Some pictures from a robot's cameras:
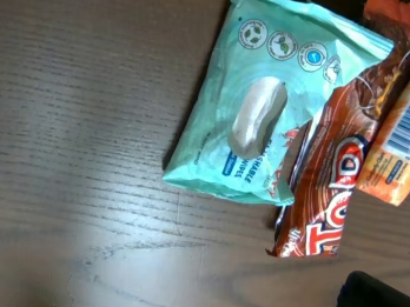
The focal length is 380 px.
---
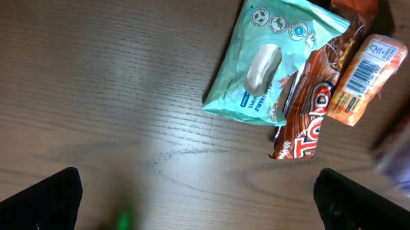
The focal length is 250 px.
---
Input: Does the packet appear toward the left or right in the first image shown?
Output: right
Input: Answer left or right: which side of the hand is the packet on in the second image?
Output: right
